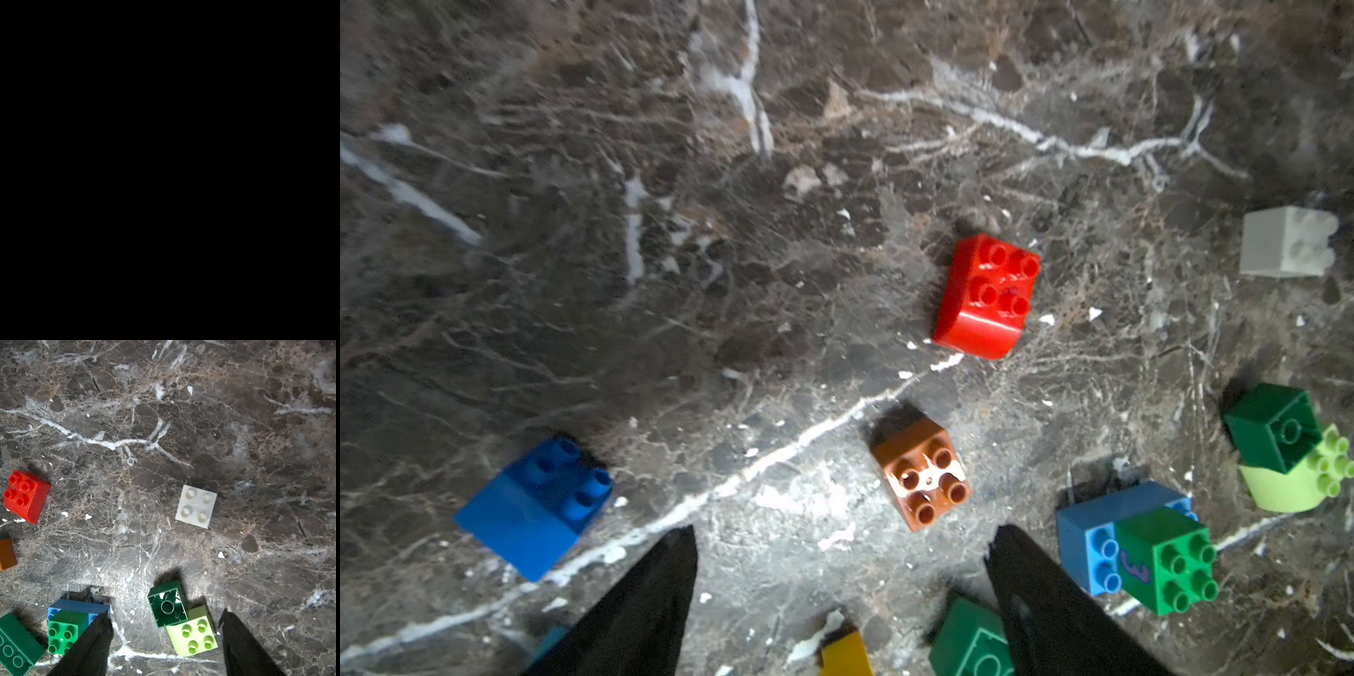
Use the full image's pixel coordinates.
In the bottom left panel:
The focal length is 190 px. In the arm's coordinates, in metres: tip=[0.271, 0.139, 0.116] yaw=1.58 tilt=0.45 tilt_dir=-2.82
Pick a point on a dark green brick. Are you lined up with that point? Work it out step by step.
Dark green brick: pixel (166, 603)
Spot straight below the gripper: (179, 559)
Error right in the picture ≈ -0.011 m
Error up in the picture ≈ -0.039 m
Picture right, in the arm's axes = (cos(yaw), sin(yaw)) = (cos(1.58), sin(1.58)) = (-0.009, 1.000)
Picture up, in the arm's axes = (-sin(yaw), cos(yaw)) = (-1.000, -0.009)
Move = error right * picture right + error up * picture up = -0.011 * (-0.009, 1.000) + (-0.039) * (-1.000, -0.009) = (0.039, -0.011) m
New position = tip + move = (0.271, 0.139) + (0.039, -0.011) = (0.310, 0.128) m
Distance to move = sqrt(0.039^2 + (-0.011)^2) = 0.041 m
Lined up (within 0.02 m)? 0.041 >= 0.02, so no
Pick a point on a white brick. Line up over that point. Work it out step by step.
White brick: pixel (196, 505)
Spot straight below the gripper: (179, 559)
Error right in the picture ≈ 0.016 m
Error up in the picture ≈ 0.054 m
Picture right, in the arm's axes = (cos(yaw), sin(yaw)) = (cos(1.58), sin(1.58)) = (-0.009, 1.000)
Picture up, in the arm's axes = (-sin(yaw), cos(yaw)) = (-1.000, -0.009)
Move = error right * picture right + error up * picture up = 0.016 * (-0.009, 1.000) + 0.054 * (-1.000, -0.009) = (-0.054, 0.016) m
New position = tip + move = (0.271, 0.139) + (-0.054, 0.016) = (0.217, 0.155) m
Distance to move = sqrt((-0.054)^2 + 0.016^2) = 0.056 m
Already lined up (within 0.02 m)? 0.056 >= 0.02, so no
